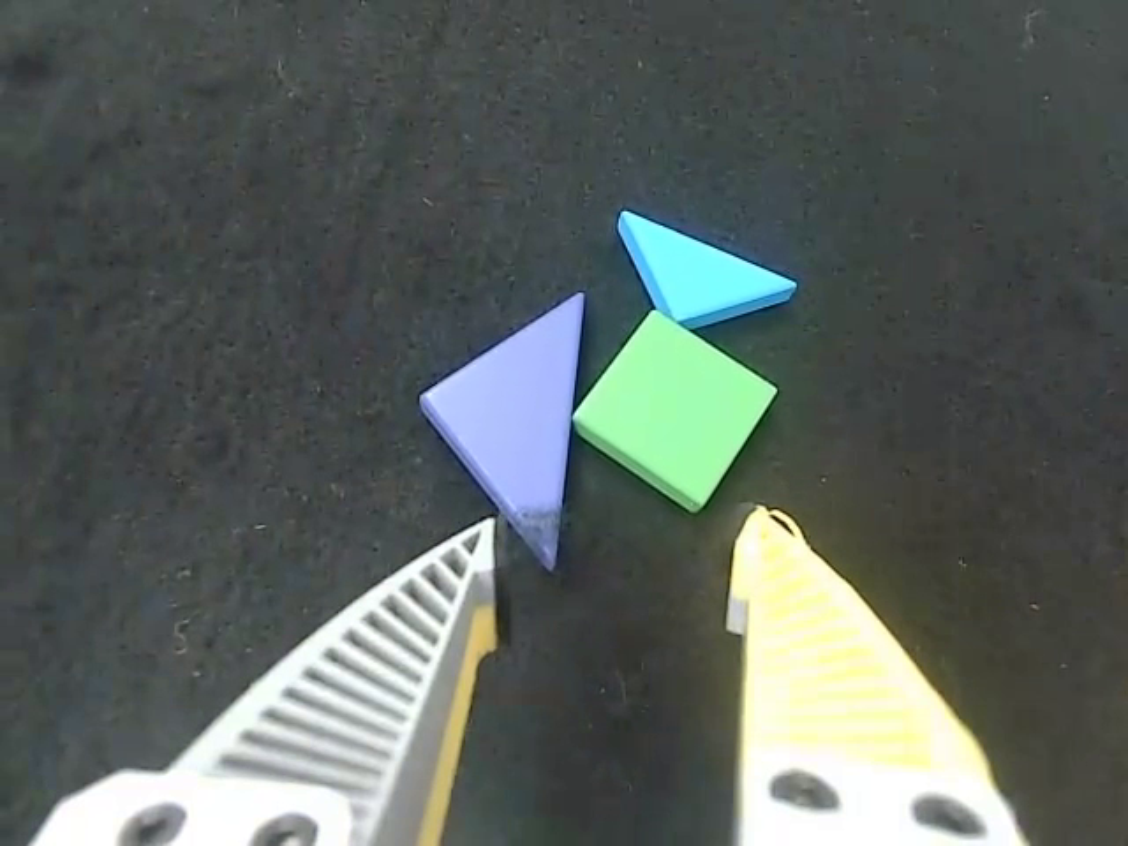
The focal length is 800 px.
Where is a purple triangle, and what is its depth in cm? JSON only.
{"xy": [517, 416], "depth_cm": 17.6}
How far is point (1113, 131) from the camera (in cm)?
23.3
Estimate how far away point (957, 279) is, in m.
0.21
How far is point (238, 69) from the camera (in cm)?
21.8
